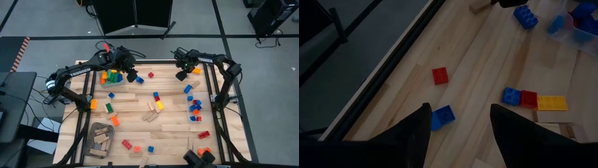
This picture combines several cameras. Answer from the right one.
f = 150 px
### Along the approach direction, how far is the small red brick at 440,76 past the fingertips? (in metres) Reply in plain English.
The along-axis distance from the fingertips to the small red brick at 440,76 works out to 0.226 metres.

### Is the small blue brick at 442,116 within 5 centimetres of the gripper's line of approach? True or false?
False.

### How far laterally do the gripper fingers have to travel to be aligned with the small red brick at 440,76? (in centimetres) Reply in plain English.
For the fingers to line up with the small red brick at 440,76, the hand should shift 3.0 centimetres left.

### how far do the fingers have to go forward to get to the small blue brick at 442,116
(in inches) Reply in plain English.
Only counting the approach direction, the small blue brick at 442,116 is forward of the fingertip plane by 6.3 inches.

